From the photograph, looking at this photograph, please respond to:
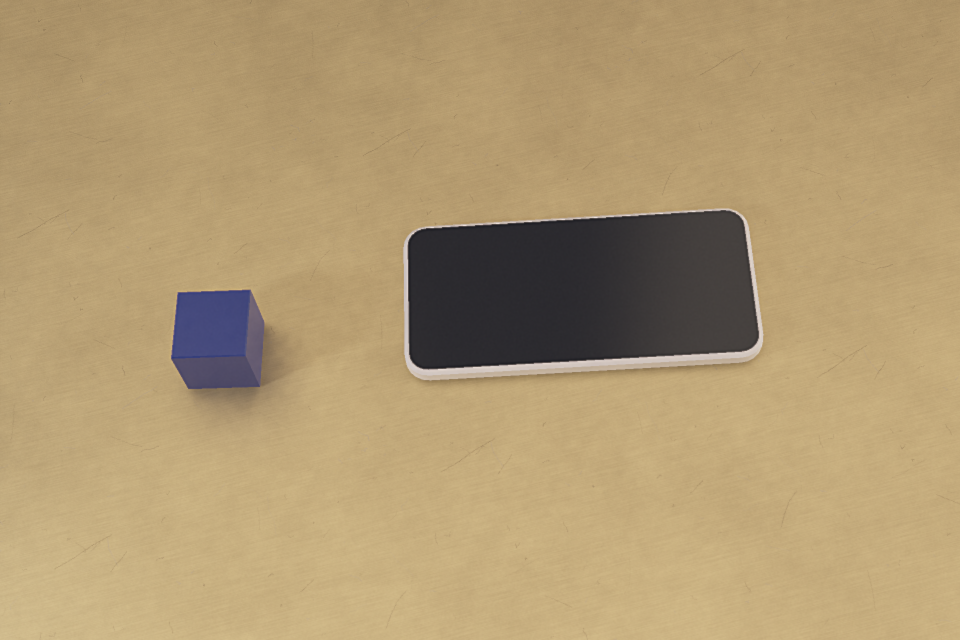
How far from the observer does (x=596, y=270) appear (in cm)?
65.4

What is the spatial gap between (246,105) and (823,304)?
290mm

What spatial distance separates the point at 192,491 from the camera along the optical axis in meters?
0.627

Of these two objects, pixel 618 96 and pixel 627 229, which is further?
pixel 618 96

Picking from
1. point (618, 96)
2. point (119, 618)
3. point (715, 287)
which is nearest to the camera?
point (119, 618)

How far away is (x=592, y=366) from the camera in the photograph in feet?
2.084

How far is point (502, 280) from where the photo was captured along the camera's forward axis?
0.655m

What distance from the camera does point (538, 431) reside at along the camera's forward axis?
0.630 m

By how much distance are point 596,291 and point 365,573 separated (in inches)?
6.24

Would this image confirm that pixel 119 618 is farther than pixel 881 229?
No

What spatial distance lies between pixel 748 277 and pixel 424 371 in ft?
0.485

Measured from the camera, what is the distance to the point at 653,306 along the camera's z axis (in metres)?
0.644

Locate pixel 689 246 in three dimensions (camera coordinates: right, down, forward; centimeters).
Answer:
(9.3, -3.3, 65.7)

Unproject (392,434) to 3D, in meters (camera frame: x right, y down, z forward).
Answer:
(-0.038, 0.049, 0.633)

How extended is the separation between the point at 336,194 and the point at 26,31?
7.60 inches

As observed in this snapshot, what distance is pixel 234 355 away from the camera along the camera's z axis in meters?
0.620

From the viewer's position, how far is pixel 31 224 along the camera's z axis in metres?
0.694
